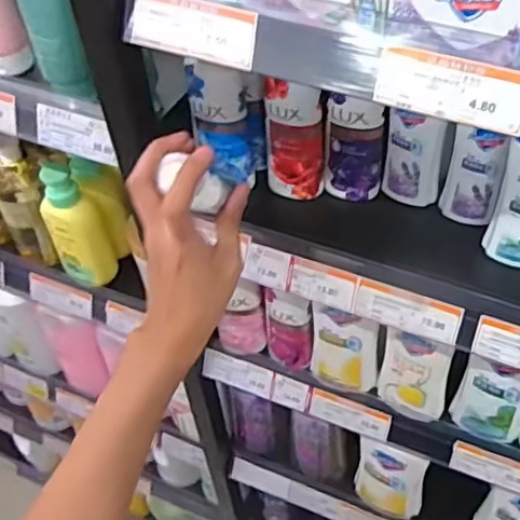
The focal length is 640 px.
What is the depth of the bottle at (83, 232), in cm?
75.1
